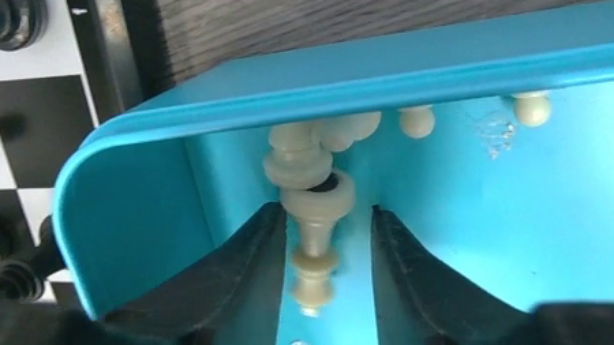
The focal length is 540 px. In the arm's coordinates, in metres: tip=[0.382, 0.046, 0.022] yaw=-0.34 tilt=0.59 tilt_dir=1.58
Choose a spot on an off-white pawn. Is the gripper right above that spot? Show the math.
Off-white pawn: at (532, 108)
Going straight down, the gripper lands at: (326, 220)
Gap right in the image ≈ 0.050 m
Gap up in the image ≈ 0.037 m
Image right, in the arm's axes = (cos(yaw), sin(yaw)) = (cos(-0.34), sin(-0.34)) = (0.943, -0.333)
Image up, in the arm's axes = (-sin(yaw), cos(yaw)) = (0.333, 0.943)
Move = gap right × image right + gap up × image up = 0.050 × (0.943, -0.333) + 0.037 × (0.333, 0.943) = (0.059, 0.018) m
New position = tip + move = (0.382, 0.046) + (0.059, 0.018) = (0.441, 0.064) m
Distance to move = √(0.059² + 0.018²) = 0.062 m
Lined up (within 0.02 m)? 0.062 ≥ 0.02, so no
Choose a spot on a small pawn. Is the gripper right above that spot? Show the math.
Small pawn: at (418, 119)
Going straight down, the gripper lands at: (326, 220)
Gap right in the image ≈ 0.024 m
Gap up in the image ≈ 0.033 m
Image right, in the arm's axes = (cos(yaw), sin(yaw)) = (cos(-0.34), sin(-0.34)) = (0.943, -0.333)
Image up, in the arm's axes = (-sin(yaw), cos(yaw)) = (0.333, 0.943)
Move = gap right × image right + gap up × image up = 0.024 × (0.943, -0.333) + 0.033 × (0.333, 0.943) = (0.034, 0.023) m
New position = tip + move = (0.382, 0.046) + (0.034, 0.023) = (0.416, 0.069) m
Distance to move = √(0.034² + 0.023²) = 0.041 m
Lined up (within 0.02 m)? 0.041 ≥ 0.02, so no
